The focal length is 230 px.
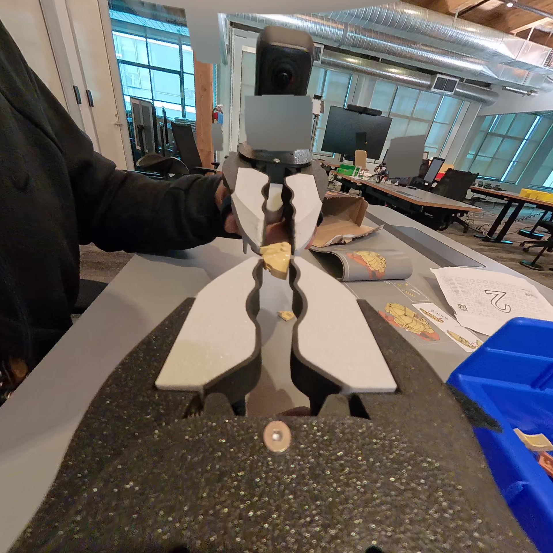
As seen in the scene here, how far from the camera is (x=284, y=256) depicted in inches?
5.49

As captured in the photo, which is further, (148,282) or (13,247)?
(148,282)

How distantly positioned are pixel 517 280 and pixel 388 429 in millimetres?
492

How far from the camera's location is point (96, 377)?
182mm

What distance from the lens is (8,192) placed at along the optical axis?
0.570ft

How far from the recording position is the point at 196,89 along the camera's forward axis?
8.122ft

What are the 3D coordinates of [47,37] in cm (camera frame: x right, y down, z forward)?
(-206.8, -216.4, 209.6)

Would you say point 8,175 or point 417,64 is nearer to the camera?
point 8,175

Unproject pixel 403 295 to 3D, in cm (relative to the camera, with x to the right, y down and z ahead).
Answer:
(18.9, 2.9, 34.7)

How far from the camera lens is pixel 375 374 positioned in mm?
67

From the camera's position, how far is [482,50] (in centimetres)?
404.2

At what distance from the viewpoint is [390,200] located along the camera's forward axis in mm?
2744

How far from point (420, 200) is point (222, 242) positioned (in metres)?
2.48

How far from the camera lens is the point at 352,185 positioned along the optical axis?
11.942ft

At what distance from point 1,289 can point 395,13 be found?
5.74 m

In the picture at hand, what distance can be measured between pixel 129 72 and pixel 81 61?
11.108ft

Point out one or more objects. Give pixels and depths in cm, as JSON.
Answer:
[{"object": "white paper sheet", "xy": [490, 296], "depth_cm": 35.8}]

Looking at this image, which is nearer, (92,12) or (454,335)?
(454,335)
